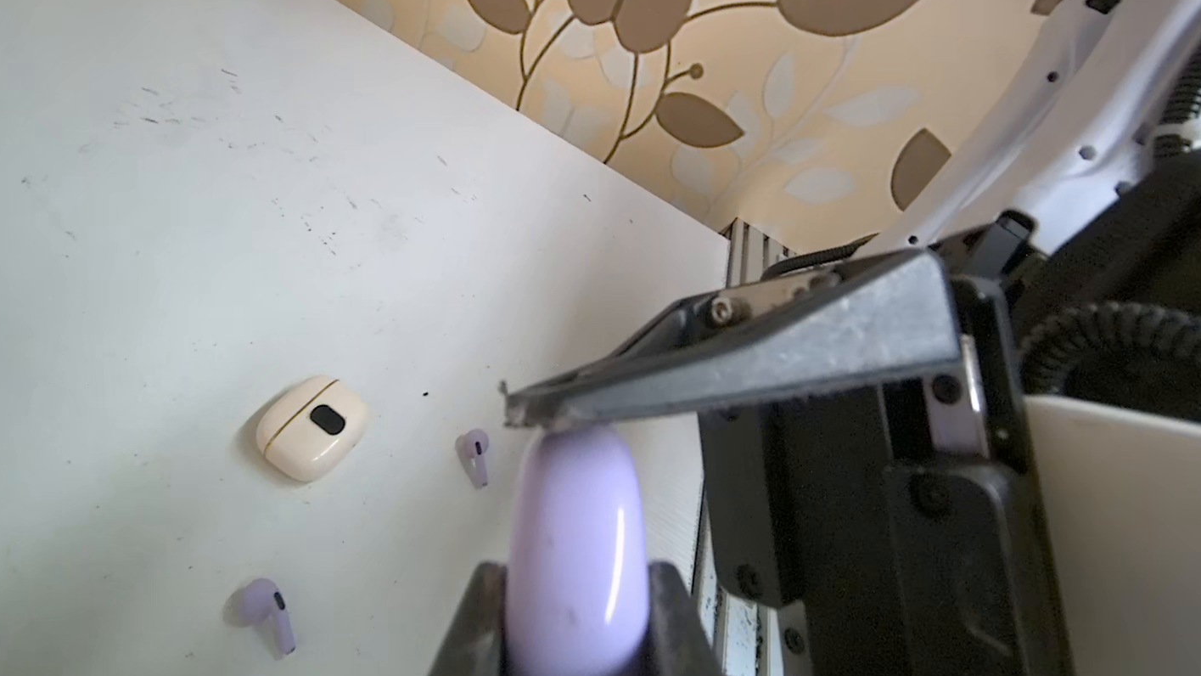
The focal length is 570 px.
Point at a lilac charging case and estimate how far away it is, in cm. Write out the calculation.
Position in the image: (580, 538)
Edge pixels: (505, 605), (648, 605)
Span in pixels = 648 - 505 = 143 px
Real span: about 1.9 cm
Distance = focal length * real span / span in pixels = 570 * 1.9 / 143 = 7.6 cm
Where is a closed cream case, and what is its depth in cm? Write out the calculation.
Position in the image: (312, 428)
Edge pixels: (278, 395), (342, 459)
Span in pixels = sqrt((342 - 278)^2 + (459 - 395)^2) = 91 px
Real span: about 4.6 cm
Distance = focal length * real span / span in pixels = 570 * 4.6 / 91 = 28.8 cm
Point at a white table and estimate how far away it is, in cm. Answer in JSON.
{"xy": [28, 207], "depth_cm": 33.5}
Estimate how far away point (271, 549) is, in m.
0.27
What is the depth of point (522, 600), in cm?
7.6
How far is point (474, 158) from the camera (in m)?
0.57
